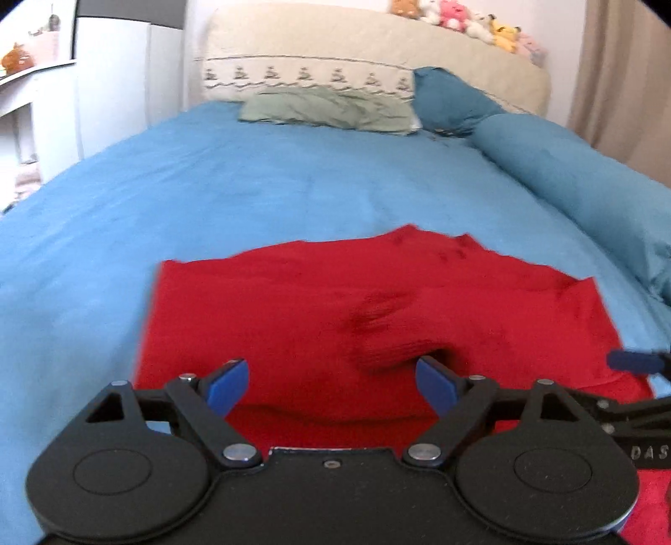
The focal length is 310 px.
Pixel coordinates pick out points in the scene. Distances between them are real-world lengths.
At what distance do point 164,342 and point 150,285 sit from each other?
0.080m

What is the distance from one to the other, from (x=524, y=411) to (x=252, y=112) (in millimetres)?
1113

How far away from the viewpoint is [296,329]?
0.741 feet

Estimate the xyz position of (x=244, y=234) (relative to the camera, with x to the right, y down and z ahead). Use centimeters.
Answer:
(-10.0, -6.3, 33.7)

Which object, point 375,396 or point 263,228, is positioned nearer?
point 375,396

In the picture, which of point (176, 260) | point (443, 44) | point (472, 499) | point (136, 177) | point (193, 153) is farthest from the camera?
point (443, 44)

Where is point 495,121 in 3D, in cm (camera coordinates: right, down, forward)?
(54.0, -56.1, 82.2)

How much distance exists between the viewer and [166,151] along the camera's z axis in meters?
0.576

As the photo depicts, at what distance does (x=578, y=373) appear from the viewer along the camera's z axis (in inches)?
8.21

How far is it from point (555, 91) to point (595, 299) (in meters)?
1.511

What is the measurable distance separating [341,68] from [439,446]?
1.477 metres

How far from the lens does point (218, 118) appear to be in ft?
2.940

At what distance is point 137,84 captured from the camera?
2.775 feet

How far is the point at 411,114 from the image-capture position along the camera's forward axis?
96.9 centimetres

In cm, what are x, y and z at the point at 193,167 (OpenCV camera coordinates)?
(-26.1, -22.8, 50.4)

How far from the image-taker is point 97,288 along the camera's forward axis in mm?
233

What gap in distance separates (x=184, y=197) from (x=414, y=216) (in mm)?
336

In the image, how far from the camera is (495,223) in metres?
0.463

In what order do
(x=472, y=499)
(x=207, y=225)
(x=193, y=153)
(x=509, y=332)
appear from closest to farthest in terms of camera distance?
(x=472, y=499) → (x=509, y=332) → (x=207, y=225) → (x=193, y=153)

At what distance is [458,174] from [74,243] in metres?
0.754

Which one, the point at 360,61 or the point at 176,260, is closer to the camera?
the point at 176,260

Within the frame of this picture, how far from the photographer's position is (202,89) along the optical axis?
3.790 feet

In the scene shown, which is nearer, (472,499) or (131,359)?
(472,499)
